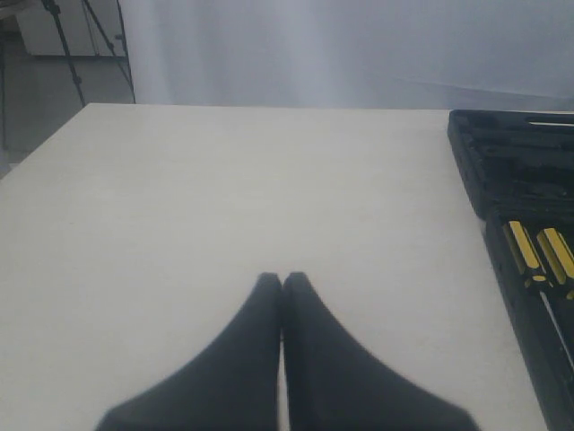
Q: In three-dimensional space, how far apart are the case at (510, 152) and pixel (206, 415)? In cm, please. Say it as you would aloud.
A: fifty centimetres
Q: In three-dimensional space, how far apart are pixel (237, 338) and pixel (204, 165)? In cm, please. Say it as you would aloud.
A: forty-six centimetres
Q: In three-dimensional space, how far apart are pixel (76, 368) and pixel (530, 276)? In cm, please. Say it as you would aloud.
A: thirty-three centimetres
